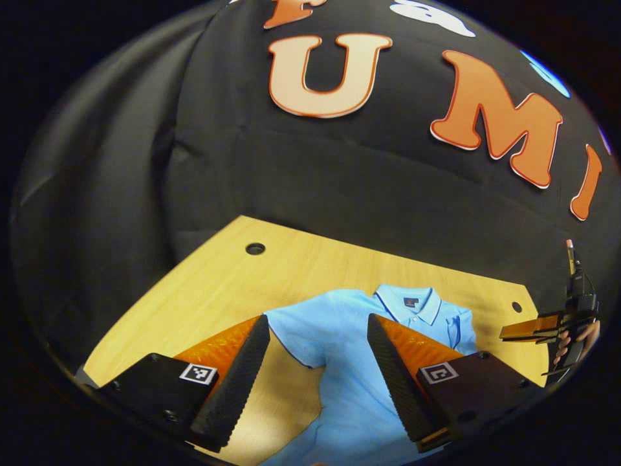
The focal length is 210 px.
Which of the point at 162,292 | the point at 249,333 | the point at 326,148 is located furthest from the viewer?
the point at 326,148

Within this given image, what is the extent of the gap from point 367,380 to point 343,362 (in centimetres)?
5.9

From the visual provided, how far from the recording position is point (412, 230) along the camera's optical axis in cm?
54.1

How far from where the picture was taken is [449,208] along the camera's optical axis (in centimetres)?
46.8

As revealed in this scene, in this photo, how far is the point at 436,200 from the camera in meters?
0.473

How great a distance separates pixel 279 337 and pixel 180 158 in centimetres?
67.0

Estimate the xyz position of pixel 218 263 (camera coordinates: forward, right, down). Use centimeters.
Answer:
(50.1, -24.3, 9.1)

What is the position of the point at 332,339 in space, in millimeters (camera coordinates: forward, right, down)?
(338, 40, 226)

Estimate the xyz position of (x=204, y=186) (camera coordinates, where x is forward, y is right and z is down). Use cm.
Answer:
(61.3, -35.7, -17.7)

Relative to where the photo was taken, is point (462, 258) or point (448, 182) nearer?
point (448, 182)

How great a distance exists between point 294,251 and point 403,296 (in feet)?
1.080

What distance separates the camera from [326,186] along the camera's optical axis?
54.1cm

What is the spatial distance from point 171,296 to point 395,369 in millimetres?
474

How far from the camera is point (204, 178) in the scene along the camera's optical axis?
0.601 metres

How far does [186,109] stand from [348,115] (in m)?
0.519

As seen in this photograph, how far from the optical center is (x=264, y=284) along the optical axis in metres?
0.461

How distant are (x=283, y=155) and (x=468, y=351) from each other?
71.6 cm

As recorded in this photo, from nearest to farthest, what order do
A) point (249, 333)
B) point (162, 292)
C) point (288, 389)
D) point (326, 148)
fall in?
point (249, 333) < point (288, 389) < point (162, 292) < point (326, 148)

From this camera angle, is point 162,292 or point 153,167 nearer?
point 162,292

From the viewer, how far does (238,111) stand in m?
0.466

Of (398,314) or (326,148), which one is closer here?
(398,314)

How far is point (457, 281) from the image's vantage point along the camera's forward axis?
1.692 feet

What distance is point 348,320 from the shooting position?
1.245 ft
